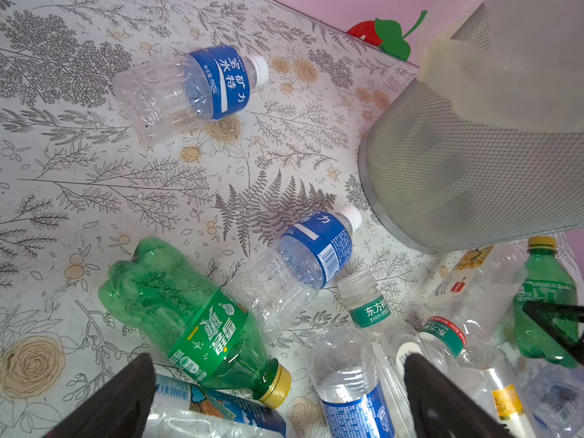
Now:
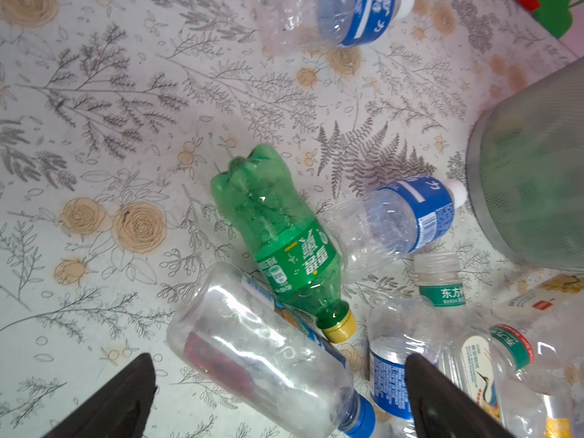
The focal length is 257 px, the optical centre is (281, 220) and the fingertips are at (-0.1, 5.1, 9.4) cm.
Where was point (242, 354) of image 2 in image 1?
out of view
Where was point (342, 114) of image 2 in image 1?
[235, 176]
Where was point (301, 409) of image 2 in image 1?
out of view
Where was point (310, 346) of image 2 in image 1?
[240, 429]
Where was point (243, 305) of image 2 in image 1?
[166, 412]
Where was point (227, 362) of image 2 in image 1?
out of view
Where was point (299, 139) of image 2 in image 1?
[197, 213]
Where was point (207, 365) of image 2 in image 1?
out of view
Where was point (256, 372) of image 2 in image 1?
out of view
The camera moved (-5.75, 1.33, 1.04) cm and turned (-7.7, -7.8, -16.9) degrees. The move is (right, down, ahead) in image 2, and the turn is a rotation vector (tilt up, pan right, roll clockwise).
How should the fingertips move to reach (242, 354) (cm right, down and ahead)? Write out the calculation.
Same point in image 1: out of view, so can't triangulate
Depth by eye ≈ 16.8 cm
Right of the camera ≈ -2.6 cm
Down from the camera ≈ 8.1 cm
Offset = (right, down, depth) - fingertips = (-2.6, 8.1, 16.8) - (-0.1, 5.1, 9.4) = (-2.5, 3.0, 7.4) cm
Between the fingers? no
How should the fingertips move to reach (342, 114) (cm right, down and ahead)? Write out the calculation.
Same point in image 1: (235, 176)
Lens distortion: small
With the camera's turn undone = (235, 176) rotated by (7.7, 7.8, 16.9) degrees = (289, 134)
Shift in x = 289 - 342 = -53 px
Pixels from centre = 289 - 281 = 8 px
Depth = (focal length × move right - pixels from centre × move ahead) / shift = (257 × (-5.75) - 8 × 1.04) / (-53) = (-1477.75 - 8.32) / (-53) = -1486.07 / (-53) = 28.0 cm
Right of the camera ≈ 6.7 cm
Down from the camera ≈ -10.8 cm
Offset = (right, down, depth) - fingertips = (6.7, -10.8, 28.0) - (-0.1, 5.1, 9.4) = (6.8, -15.9, 18.6) cm
Between the fingers? no
